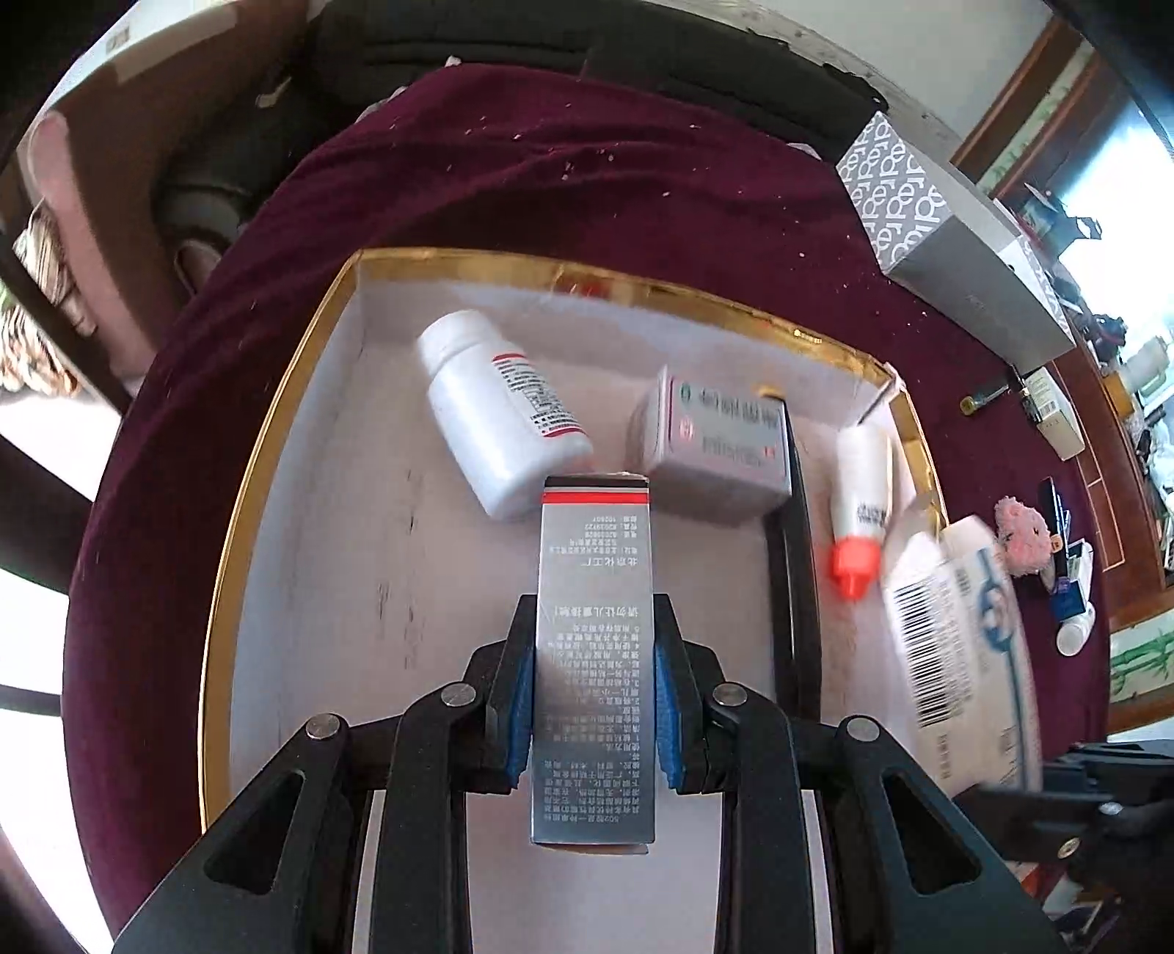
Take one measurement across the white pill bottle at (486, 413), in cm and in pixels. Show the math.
Actual span ≈ 3.3 cm
Edge pixels: (446, 444), (540, 374)
Span in the image = √((540 − 446)² + (444 − 374)²) = 117 px
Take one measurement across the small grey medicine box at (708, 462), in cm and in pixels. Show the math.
Actual span ≈ 4.1 cm
Edge pixels: (693, 517), (727, 395)
Span in the image = √((727 − 693)² + (517 − 395)²) = 127 px
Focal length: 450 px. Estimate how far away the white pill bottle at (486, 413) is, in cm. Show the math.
Depth = focal length × actual span / span in the image = 450 × 3.3 / 117 = 12.7 cm
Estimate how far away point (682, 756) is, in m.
0.064
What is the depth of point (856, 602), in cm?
15.4
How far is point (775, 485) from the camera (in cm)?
13.4
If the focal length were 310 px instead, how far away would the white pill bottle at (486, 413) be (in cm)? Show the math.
Depth = focal length × actual span / span in the image = 310 × 3.3 / 117 = 8.7 cm
